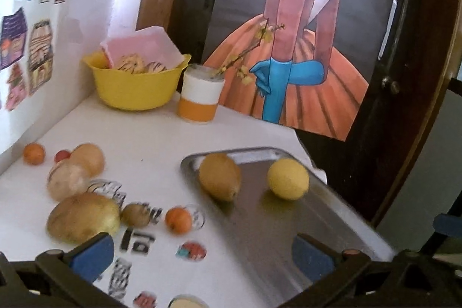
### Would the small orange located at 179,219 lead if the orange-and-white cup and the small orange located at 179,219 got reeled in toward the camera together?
yes

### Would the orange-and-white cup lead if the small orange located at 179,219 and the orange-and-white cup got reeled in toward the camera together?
no

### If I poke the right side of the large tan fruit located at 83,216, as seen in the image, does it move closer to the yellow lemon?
no

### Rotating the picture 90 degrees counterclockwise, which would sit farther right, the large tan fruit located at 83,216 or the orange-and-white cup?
the large tan fruit

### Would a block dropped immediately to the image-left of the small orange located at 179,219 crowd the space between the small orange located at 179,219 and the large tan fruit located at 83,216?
yes

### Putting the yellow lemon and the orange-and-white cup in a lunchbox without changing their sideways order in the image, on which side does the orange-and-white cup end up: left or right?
left

